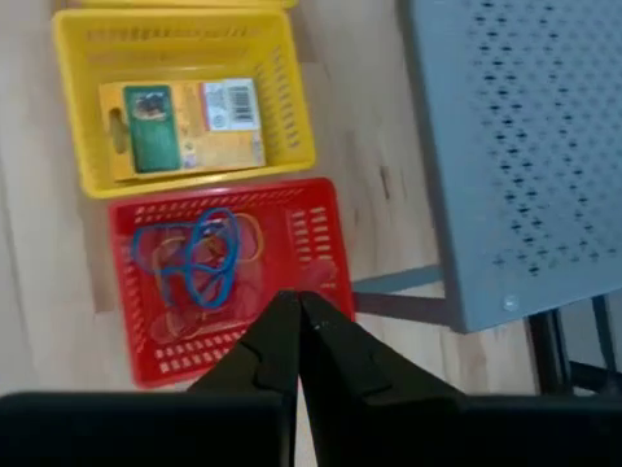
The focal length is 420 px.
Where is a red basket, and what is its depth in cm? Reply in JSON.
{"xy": [290, 208], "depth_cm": 33.5}
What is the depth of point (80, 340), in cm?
28.7
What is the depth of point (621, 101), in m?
0.256
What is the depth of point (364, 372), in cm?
6.4
